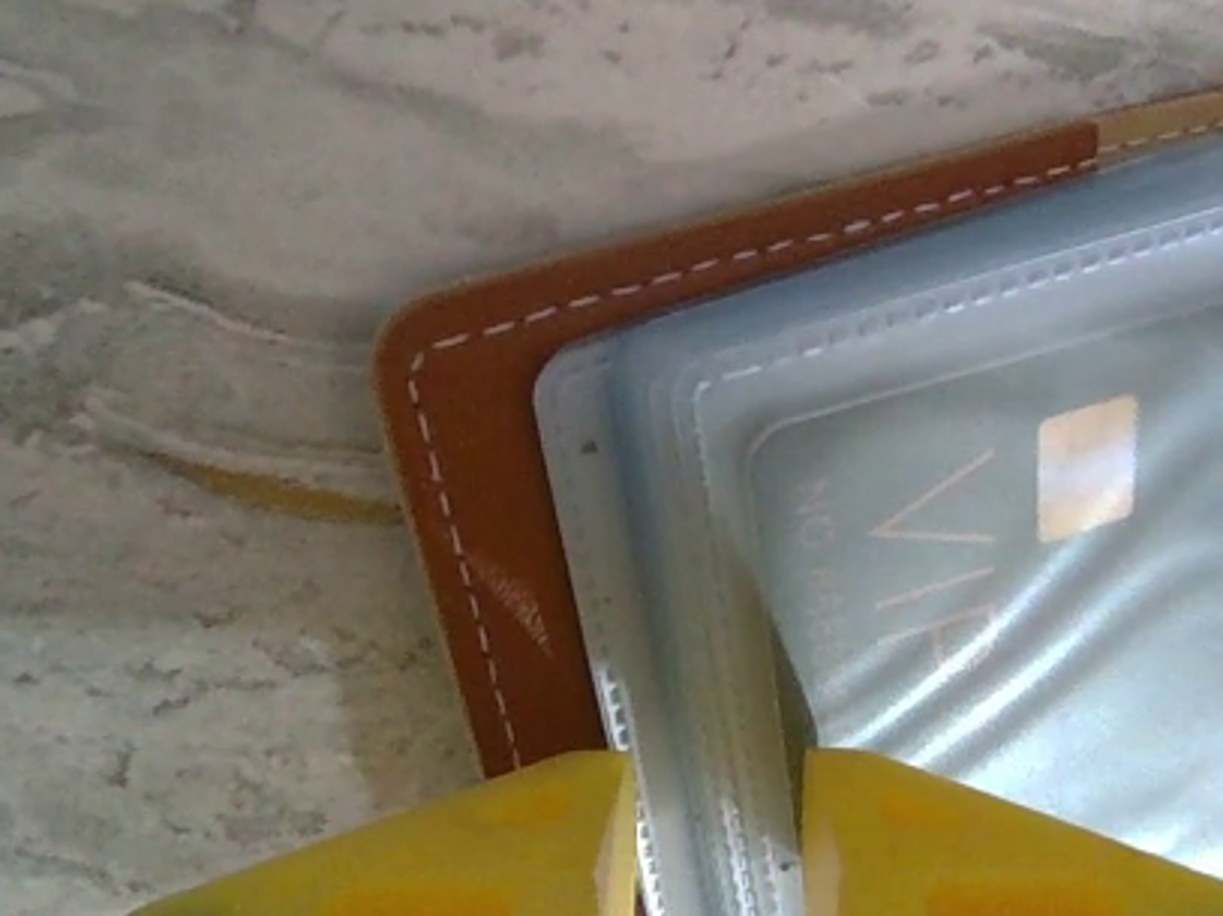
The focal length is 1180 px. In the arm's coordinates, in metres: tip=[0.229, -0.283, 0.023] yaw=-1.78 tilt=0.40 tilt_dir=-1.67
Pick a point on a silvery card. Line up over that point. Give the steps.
Silvery card: pixel (1077, 641)
Going straight down, the gripper lands at: (713, 810)
Gap right in the picture ≈ 0.032 m
Gap up in the picture ≈ 0.009 m
Picture right, in the arm's axes = (cos(yaw), sin(yaw)) = (cos(-1.78), sin(-1.78)) = (-0.208, -0.978)
Picture up, in the arm's axes = (-sin(yaw), cos(yaw)) = (0.978, -0.208)
Move = gap right × picture right + gap up × picture up = 0.032 × (-0.208, -0.978) + 0.009 × (0.978, -0.208) = (0.002, -0.033) m
Target = tip + move = (0.229, -0.283) + (0.002, -0.033) = (0.231, -0.316) m
Distance to move = √(0.002² + (-0.033)²) = 0.033 m
Already lined up (within 0.02 m)? 0.033 ≥ 0.02, so no
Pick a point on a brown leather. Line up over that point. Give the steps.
Brown leather: pixel (464, 521)
Going straight down, the gripper lands at: (713, 810)
Gap right in the picture ≈ -0.017 m
Gap up in the picture ≈ 0.027 m
Picture right, in the arm's axes = (cos(yaw), sin(yaw)) = (cos(-1.78), sin(-1.78)) = (-0.208, -0.978)
Picture up, in the arm's axes = (-sin(yaw), cos(yaw)) = (0.978, -0.208)
Move = gap right × picture right + gap up × picture up = -0.017 × (-0.208, -0.978) + 0.027 × (0.978, -0.208) = (0.030, 0.011) m
Target = tip + move = (0.229, -0.283) + (0.030, 0.011) = (0.259, -0.272) m
Distance to move = √(0.030² + 0.011²) = 0.032 m
Already lined up (within 0.02 m)? 0.032 ≥ 0.02, so no
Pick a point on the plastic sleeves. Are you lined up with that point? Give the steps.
Plastic sleeves: pixel (686, 554)
Going straight down, the gripper lands at: (713, 810)
Gap right in the picture ≈ -0.002 m
Gap up in the picture ≈ 0.024 m
Picture right, in the arm's axes = (cos(yaw), sin(yaw)) = (cos(-1.78), sin(-1.78)) = (-0.208, -0.978)
Picture up, in the arm's axes = (-sin(yaw), cos(yaw)) = (0.978, -0.208)
Move = gap right × picture right + gap up × picture up = -0.002 × (-0.208, -0.978) + 0.024 × (0.978, -0.208) = (0.024, -0.003) m
Target = tip + move = (0.229, -0.283) + (0.024, -0.003) = (0.253, -0.286) m
Distance to move = √(0.024² + (-0.003)²) = 0.024 m
Lined up (within 0.02 m)? 0.024 ≥ 0.02, so no
